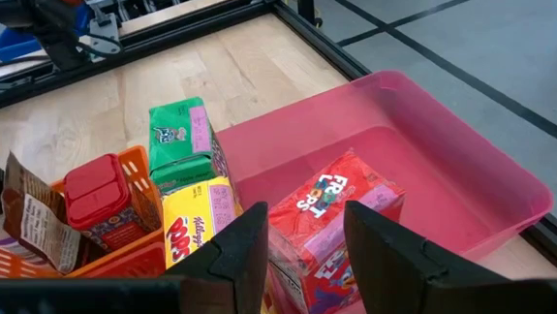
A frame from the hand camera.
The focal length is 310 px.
In the real scene, the surface at 438,147 and the surface at 448,184 are separated by 3.5 centimeters, point to point.
Looking through the camera, the surface at 467,109 is about 142.7 centimeters away.
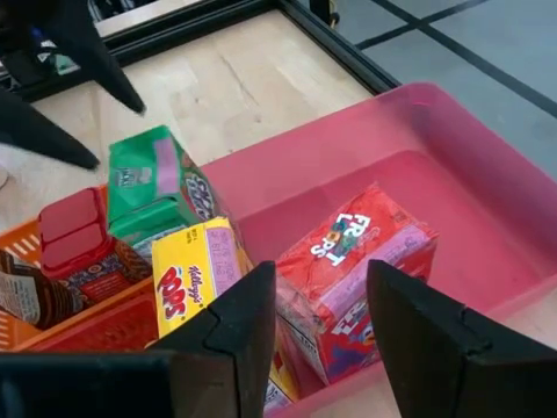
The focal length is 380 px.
In the real scene, the surface at 306,308 and the surface at 515,132 are separated by 152.0 centimeters, point to point.
Looking through the camera, the surface at 306,308 is about 14.9 centimeters away.
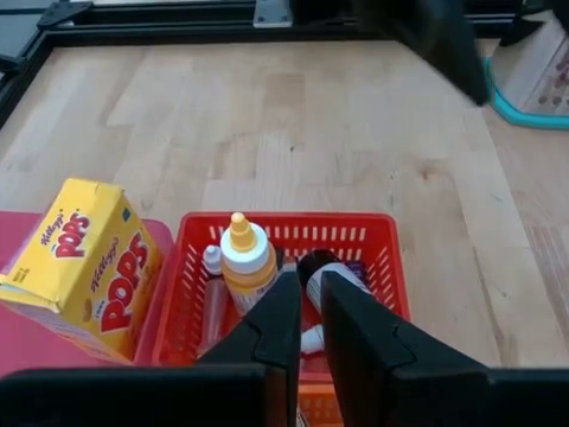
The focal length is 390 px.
In the real scene, the surface at 113,263 and the surface at 358,103 are separated by 31.5 centimeters, point to point.
Looking through the camera, the surface at 485,82 is about 15.5 centimeters away.
